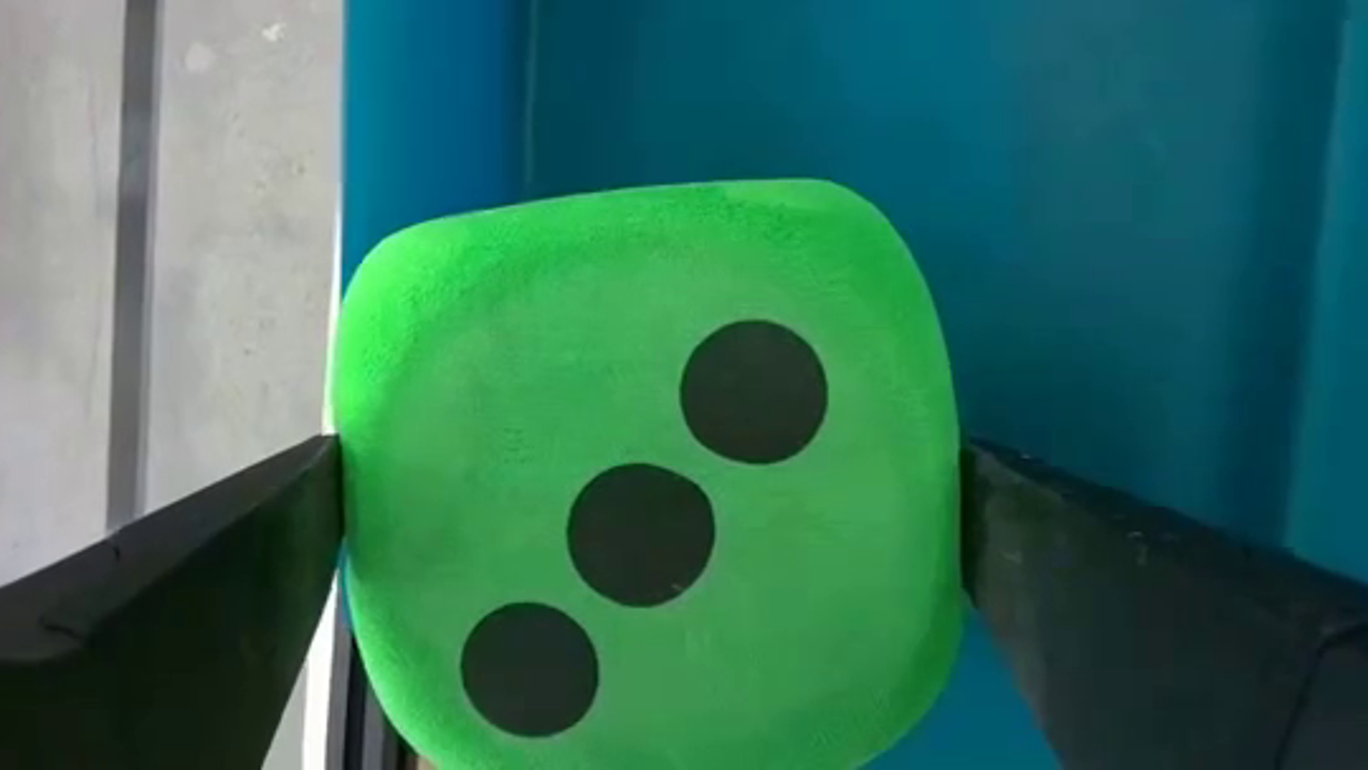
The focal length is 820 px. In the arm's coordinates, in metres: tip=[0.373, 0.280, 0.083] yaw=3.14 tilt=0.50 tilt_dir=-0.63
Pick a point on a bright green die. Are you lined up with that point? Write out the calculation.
Bright green die: at (642, 520)
Where the gripper would land: (647, 464)
Offset right in the image ≈ 0.003 m
Offset up in the image ≈ -0.004 m
Image right, in the arm's axes = (cos(yaw), sin(yaw)) = (cos(3.14), sin(3.14)) = (-1.000, 0.002)
Image up, in the arm's axes = (-sin(yaw), cos(yaw)) = (-0.002, -1.000)
Move = offset right * image right + offset up * image up = 0.003 * (-1.000, 0.002) + (-0.004) * (-0.002, -1.000) = (-0.003, 0.004) m
Goal = tip + move = (0.373, 0.280) + (-0.003, 0.004) = (0.370, 0.284) m
Length of the move = sqrt((-0.003)^2 + 0.004^2) = 0.005 m
Lined up (within 0.02 m)? 0.005 < 0.02, so yes
